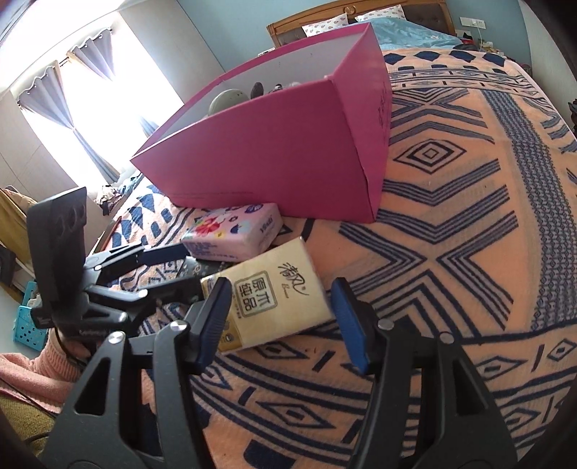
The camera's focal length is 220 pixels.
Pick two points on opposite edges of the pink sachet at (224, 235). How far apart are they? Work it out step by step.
True size ≈ 8.4 cm
Edges: (181, 240), (280, 229)
Apparent size = √((280 − 181)² + (240 − 229)²) = 100 px
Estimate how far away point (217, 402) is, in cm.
11.2
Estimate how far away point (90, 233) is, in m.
1.526
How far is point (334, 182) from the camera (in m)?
0.131
